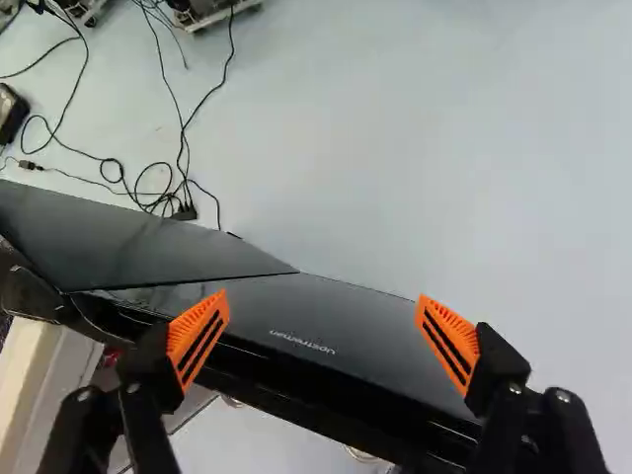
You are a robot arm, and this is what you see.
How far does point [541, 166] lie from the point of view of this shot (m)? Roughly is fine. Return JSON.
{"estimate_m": 0.85}
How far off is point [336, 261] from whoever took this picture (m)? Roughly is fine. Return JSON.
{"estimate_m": 0.98}
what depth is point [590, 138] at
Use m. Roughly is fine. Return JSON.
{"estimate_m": 0.83}
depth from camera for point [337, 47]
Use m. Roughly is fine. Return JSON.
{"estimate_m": 1.06}
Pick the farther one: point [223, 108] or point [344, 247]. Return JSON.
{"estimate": "point [223, 108]"}
